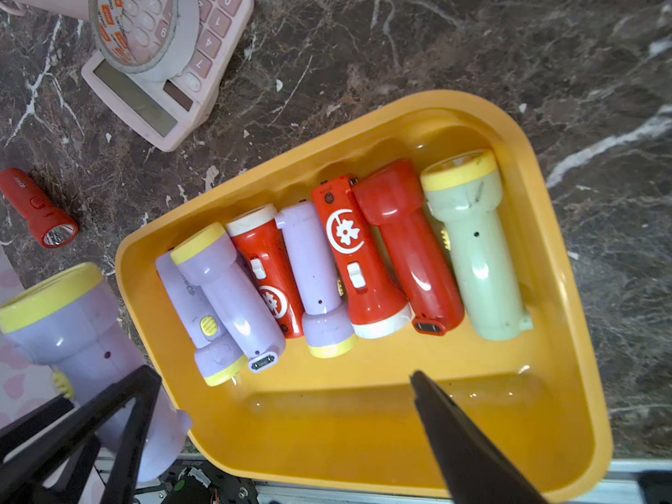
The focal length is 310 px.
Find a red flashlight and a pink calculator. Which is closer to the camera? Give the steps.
Red flashlight: pixel (54, 229), depth ≈ 41.1 cm
Pink calculator: pixel (161, 100), depth ≈ 30.4 cm
Comparison: 30.4 < 41.1
Closer: pink calculator
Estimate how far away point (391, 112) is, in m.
0.185
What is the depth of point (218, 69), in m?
0.281
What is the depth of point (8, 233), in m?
0.520
